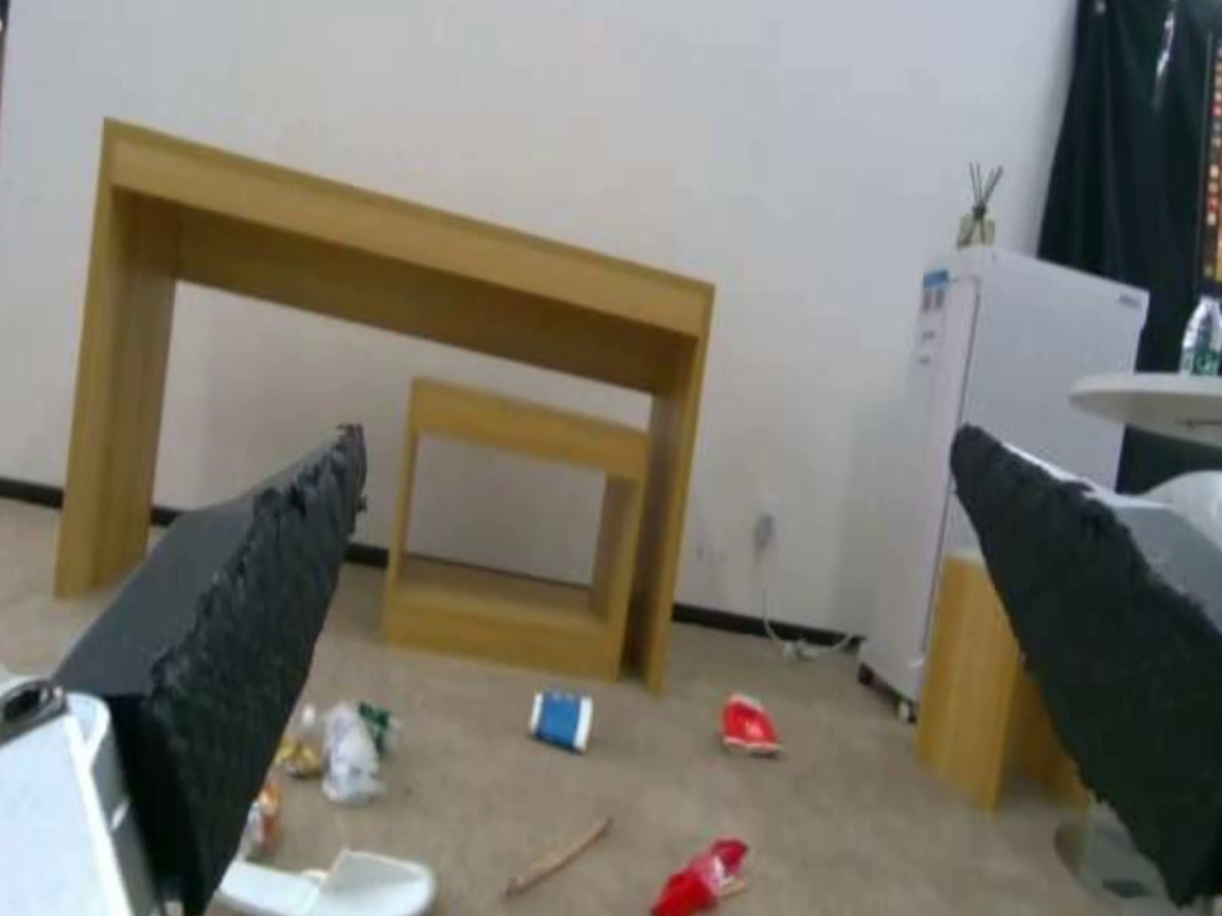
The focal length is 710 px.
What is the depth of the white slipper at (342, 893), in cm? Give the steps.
Actual size: about 23.7 cm
Opposite edges: (224, 904), (435, 885)
Apparent size = sqrt((435 - 224)^2 + (904 - 885)^2) = 212 px
Depth = focal length * actual size / apparent size = 710 * 23.7 / 212 = 79.4 cm
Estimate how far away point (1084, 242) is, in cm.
252.8
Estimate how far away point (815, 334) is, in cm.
241.5
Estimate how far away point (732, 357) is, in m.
2.368
